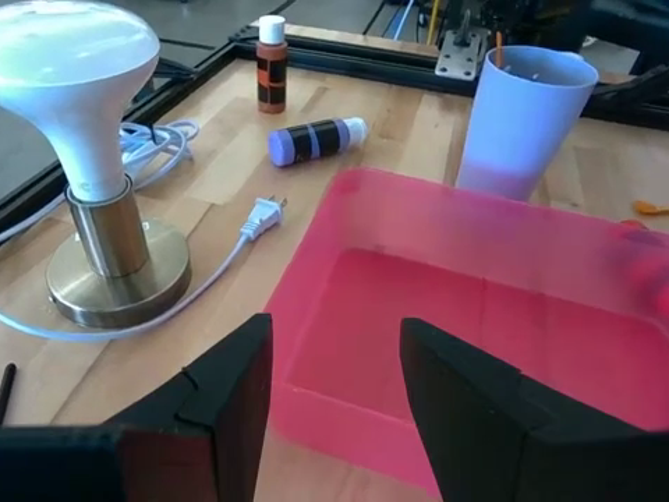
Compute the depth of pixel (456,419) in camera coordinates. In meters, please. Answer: 0.079
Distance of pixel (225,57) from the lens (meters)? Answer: 0.612
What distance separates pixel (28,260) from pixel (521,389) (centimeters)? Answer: 36.0
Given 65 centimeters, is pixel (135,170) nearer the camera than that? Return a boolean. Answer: True
